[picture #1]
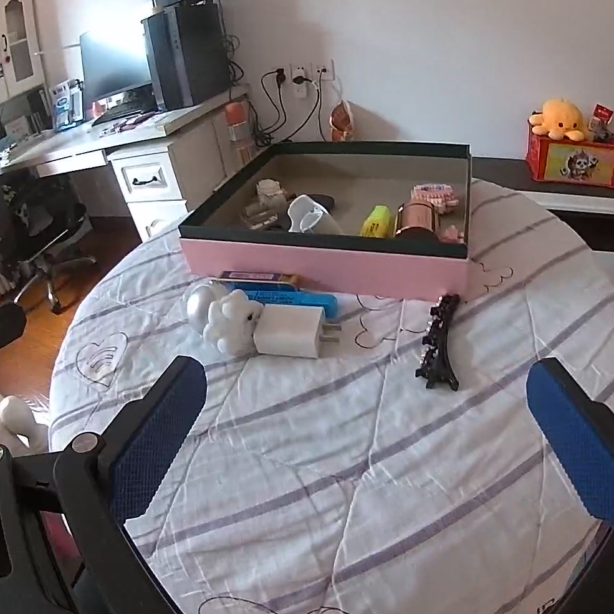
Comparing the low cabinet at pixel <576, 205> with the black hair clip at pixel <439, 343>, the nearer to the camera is the black hair clip.
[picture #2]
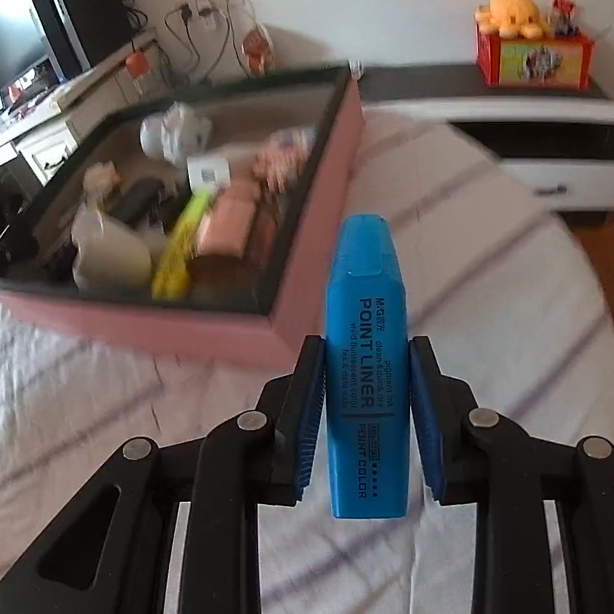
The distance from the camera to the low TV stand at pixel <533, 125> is nine hundred twenty-three millimetres.
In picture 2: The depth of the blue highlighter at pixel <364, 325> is one hundred four millimetres.
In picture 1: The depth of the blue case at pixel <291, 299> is three hundred twenty-six millimetres.
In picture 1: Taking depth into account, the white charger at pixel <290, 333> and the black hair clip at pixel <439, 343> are one hundred twelve millimetres apart.
